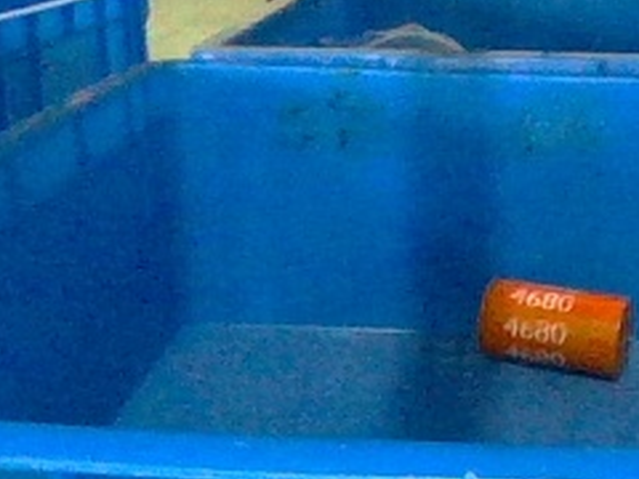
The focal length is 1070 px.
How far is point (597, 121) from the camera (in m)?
0.587
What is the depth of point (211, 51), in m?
0.596
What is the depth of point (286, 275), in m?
0.624
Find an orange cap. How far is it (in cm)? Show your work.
Pixel: (573, 331)
Opposite edges: (483, 314), (630, 339)
Apparent size = √((630 − 483)² + (339 − 314)²) = 149 px
True size ≈ 8.1 cm
Depth = focal length × true size / apparent size = 1070 × 8.1 / 149 = 58.2 cm
